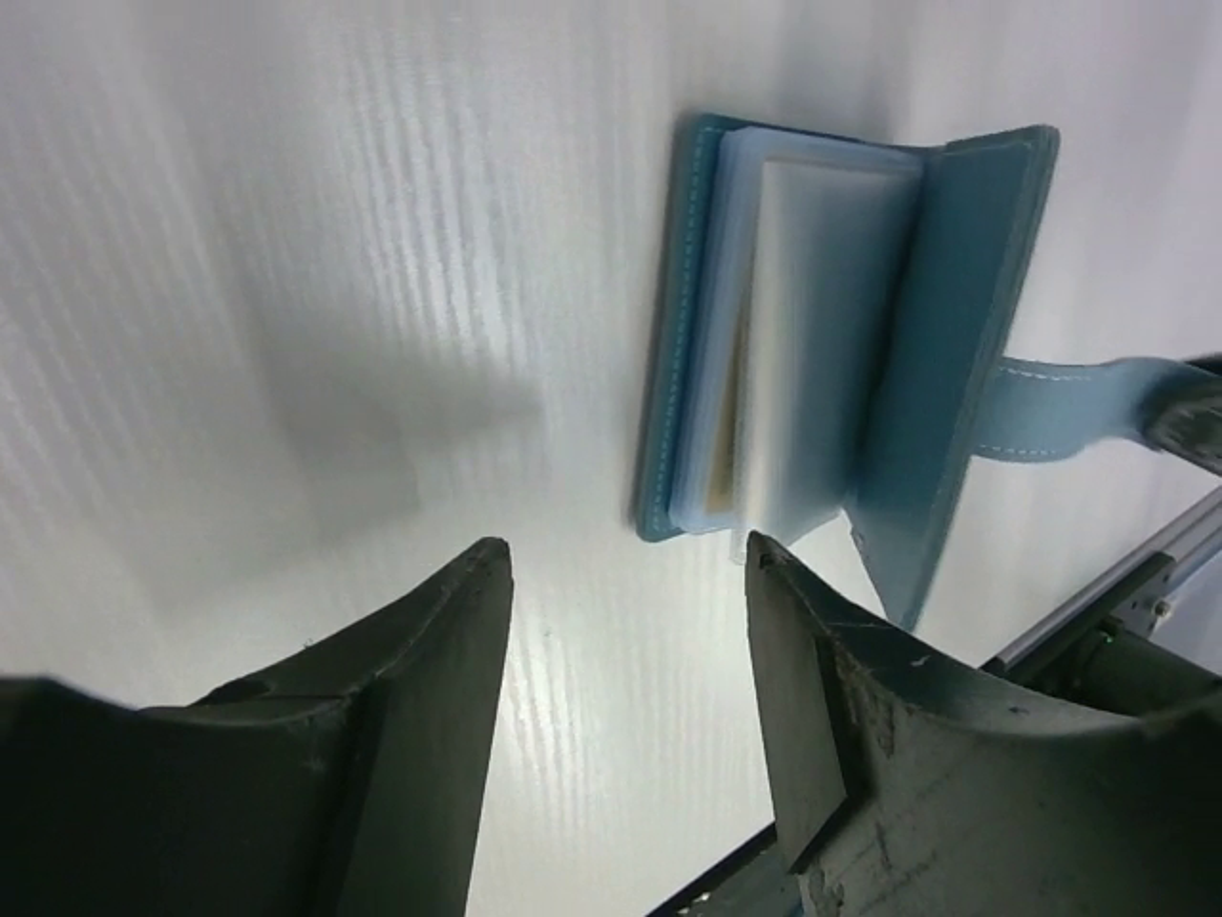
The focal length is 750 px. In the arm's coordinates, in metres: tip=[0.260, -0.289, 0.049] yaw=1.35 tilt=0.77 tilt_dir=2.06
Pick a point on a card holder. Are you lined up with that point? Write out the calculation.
Card holder: at (833, 377)
Going straight down, the gripper lands at: (536, 492)
Offset right in the picture ≈ 0.075 m
Offset up in the picture ≈ 0.020 m
Picture right, in the arm's axes = (cos(yaw), sin(yaw)) = (cos(1.35), sin(1.35)) = (0.219, 0.976)
Picture up, in the arm's axes = (-sin(yaw), cos(yaw)) = (-0.976, 0.219)
Move = offset right * picture right + offset up * picture up = 0.075 * (0.219, 0.976) + 0.020 * (-0.976, 0.219) = (-0.003, 0.078) m
Target = tip + move = (0.260, -0.289) + (-0.003, 0.078) = (0.257, -0.211) m
Distance to move = sqrt((-0.003)^2 + 0.078^2) = 0.078 m
Lined up (within 0.02 m)? 0.078 >= 0.02, so no
